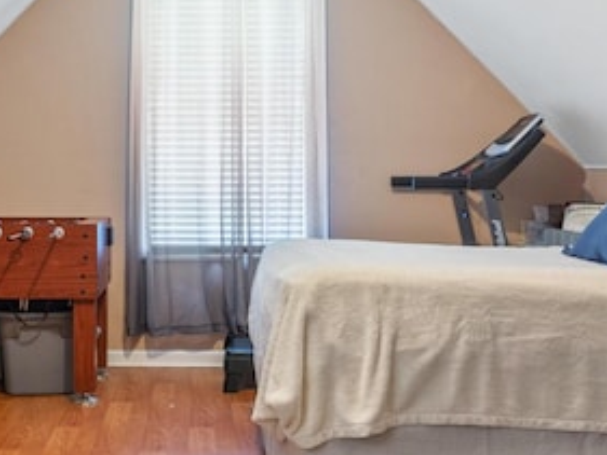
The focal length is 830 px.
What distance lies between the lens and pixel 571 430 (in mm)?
2484

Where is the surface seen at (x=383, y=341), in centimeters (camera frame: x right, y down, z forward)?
(21, 31, 241)

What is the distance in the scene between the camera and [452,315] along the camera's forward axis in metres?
2.44

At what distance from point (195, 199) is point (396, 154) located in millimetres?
1119

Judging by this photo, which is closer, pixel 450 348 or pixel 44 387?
pixel 450 348

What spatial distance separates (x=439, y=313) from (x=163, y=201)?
2.27m

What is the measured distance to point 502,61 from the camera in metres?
4.43

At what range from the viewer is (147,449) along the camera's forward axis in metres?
3.25

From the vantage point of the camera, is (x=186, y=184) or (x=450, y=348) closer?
(x=450, y=348)

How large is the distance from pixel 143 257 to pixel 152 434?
3.89 feet

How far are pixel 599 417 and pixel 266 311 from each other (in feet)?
3.22

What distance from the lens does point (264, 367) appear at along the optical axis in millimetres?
2466

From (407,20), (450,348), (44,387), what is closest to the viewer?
(450,348)

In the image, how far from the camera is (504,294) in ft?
8.06

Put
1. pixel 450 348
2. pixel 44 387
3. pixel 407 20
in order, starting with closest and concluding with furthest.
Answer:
pixel 450 348 < pixel 44 387 < pixel 407 20

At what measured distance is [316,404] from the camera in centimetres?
241

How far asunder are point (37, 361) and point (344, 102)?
2.10m

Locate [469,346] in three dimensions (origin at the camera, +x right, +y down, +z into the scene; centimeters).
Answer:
(45, 32, 244)

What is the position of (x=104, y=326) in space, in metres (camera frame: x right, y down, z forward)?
(-1.06, 0.53, 4.41)

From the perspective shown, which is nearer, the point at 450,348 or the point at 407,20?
the point at 450,348

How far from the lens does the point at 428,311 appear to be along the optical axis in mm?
2432

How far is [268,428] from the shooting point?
2.58m

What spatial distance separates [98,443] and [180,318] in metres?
1.20
